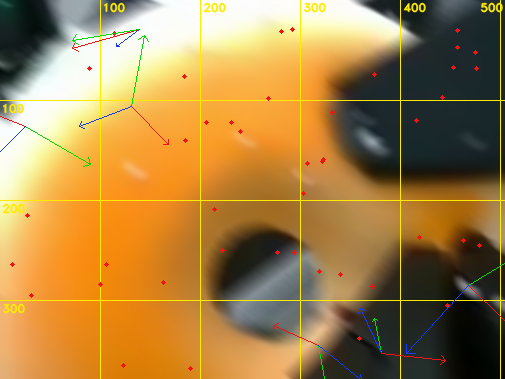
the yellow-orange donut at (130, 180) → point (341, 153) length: 3.0 centimeters.
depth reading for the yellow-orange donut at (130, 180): 10.8 centimeters.
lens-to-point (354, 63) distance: 11.2 centimeters.
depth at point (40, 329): 10.7 centimeters.
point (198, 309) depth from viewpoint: 11.0 centimeters.
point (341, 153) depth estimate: 11.0 centimeters.
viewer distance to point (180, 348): 10.9 centimeters.
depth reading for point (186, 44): 11.0 centimeters.
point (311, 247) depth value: 11.2 centimeters.
